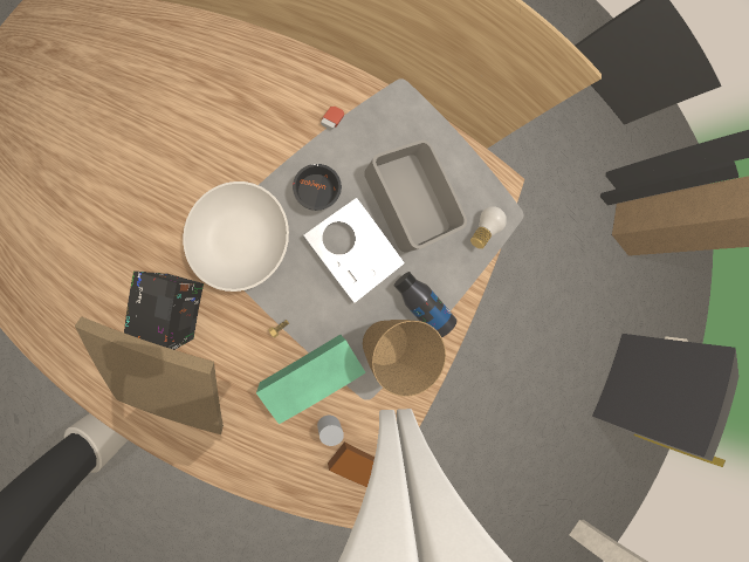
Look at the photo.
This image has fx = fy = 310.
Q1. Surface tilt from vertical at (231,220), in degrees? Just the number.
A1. 90

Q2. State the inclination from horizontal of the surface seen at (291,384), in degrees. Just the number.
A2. 0

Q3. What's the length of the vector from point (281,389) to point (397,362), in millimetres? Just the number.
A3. 169

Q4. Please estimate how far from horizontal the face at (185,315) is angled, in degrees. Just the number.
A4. 90

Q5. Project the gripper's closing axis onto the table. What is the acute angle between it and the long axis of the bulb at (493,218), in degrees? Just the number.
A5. 49

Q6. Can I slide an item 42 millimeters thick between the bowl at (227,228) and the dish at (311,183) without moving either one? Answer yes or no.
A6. No.

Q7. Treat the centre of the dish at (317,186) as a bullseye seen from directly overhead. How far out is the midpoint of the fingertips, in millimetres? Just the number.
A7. 183

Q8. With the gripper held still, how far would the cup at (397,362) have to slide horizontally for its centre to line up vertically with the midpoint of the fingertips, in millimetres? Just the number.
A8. 92

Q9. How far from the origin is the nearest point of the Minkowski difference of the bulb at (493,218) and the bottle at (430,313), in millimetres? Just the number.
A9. 106

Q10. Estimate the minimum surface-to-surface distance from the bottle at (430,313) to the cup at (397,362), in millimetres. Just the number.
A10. 20

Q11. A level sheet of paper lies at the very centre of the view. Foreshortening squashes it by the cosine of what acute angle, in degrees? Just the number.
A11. 15

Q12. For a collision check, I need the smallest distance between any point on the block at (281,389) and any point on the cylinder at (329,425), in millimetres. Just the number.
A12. 42

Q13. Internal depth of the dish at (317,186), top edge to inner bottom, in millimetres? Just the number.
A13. 21

